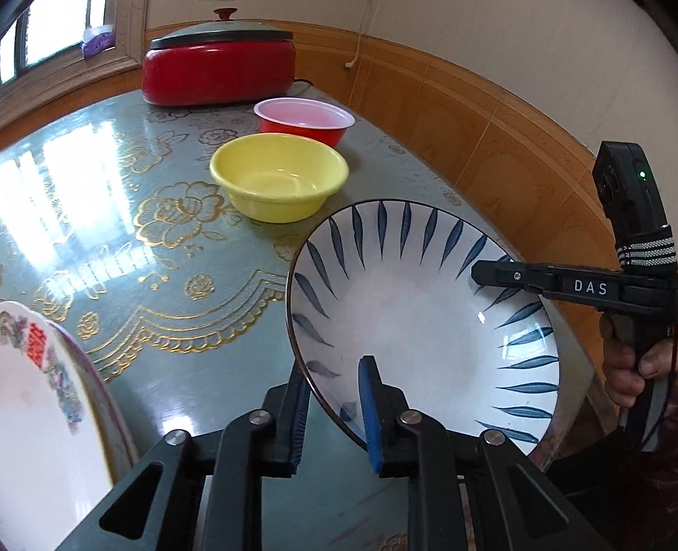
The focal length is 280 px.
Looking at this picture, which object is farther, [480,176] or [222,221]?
[480,176]

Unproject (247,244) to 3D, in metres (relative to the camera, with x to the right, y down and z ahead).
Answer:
(-0.072, -0.025, 0.209)

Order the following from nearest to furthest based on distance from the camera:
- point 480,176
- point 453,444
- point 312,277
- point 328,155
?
point 453,444 → point 312,277 → point 328,155 → point 480,176

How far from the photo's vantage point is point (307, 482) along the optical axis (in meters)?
0.117

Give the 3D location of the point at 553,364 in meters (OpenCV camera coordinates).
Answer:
(0.148, 0.058, 0.140)

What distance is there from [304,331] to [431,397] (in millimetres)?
95

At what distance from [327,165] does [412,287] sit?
138 mm

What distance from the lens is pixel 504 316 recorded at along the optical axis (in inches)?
7.10

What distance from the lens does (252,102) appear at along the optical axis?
428 mm

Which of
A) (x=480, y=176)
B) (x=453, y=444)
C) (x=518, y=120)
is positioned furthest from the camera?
(x=480, y=176)

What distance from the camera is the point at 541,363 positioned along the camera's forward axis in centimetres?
14.5

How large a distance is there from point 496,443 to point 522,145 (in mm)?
1063

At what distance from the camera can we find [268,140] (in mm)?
246

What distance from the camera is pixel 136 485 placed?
4.0 centimetres

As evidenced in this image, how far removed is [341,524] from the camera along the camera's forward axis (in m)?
0.104

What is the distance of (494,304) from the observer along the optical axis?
0.614 ft

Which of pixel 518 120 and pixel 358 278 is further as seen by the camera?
pixel 518 120

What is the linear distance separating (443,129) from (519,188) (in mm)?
422

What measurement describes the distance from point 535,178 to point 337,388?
101.4 cm

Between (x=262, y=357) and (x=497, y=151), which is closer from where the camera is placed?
(x=262, y=357)

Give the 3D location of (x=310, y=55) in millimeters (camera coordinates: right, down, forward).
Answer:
(-145, -1165, 1112)

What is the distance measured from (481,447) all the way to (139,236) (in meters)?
0.260

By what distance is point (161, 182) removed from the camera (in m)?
0.237
